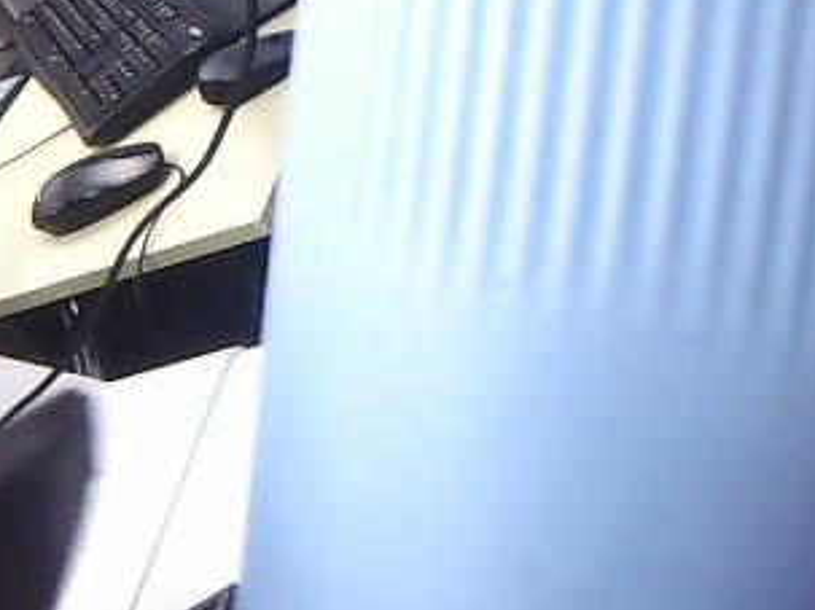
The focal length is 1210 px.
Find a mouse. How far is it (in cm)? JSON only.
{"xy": [103, 186], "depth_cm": 88.6}
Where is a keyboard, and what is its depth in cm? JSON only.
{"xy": [125, 41], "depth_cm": 107.9}
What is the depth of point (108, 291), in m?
0.81
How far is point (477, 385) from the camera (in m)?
0.09
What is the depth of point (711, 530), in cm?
8.4
